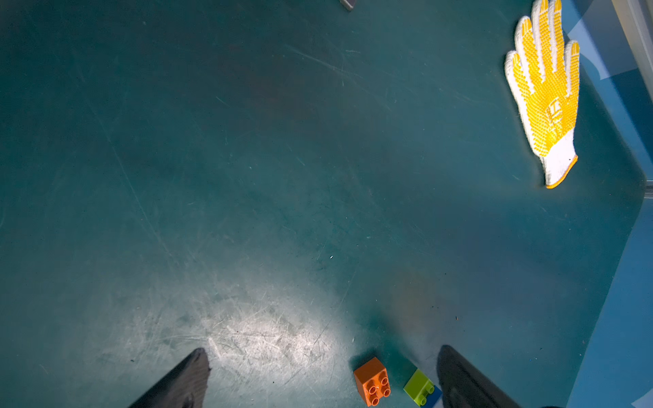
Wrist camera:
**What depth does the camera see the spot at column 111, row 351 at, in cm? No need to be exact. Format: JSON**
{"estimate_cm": 16}

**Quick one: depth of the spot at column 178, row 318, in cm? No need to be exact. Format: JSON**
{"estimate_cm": 18}

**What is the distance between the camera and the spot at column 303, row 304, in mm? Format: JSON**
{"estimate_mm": 218}

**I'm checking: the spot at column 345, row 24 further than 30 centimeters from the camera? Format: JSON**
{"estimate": false}

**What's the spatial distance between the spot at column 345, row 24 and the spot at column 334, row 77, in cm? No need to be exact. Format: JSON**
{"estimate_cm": 4}

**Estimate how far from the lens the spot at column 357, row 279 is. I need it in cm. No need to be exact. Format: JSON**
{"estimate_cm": 24}

